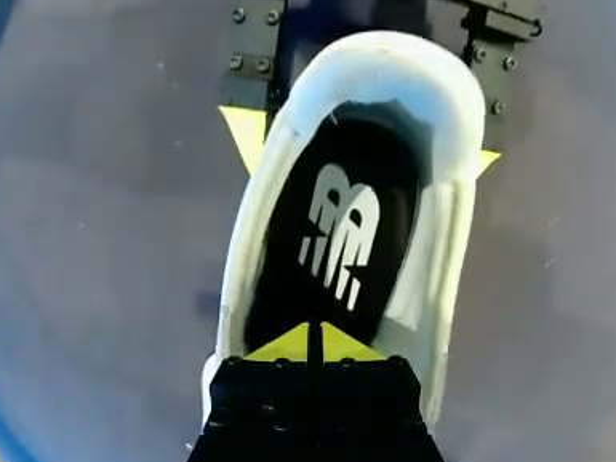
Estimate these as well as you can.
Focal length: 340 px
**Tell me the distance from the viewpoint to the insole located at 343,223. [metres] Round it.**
Its depth is about 0.14 m.

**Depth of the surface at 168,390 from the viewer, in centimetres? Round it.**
It's roughly 20 cm from the lens.

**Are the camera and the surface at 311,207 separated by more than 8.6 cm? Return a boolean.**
true

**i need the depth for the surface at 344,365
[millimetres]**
Somewhere near 90 mm.

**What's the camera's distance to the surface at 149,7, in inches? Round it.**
7 in.

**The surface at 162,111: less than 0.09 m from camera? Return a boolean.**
false

